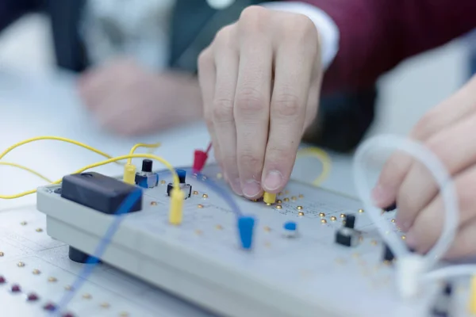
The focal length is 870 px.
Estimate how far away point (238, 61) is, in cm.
55.2
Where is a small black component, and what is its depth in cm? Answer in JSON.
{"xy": [98, 192], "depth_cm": 43.1}
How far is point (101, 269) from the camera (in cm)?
45.6
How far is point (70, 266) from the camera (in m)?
0.456
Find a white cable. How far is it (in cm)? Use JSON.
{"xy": [433, 170], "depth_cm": 40.4}
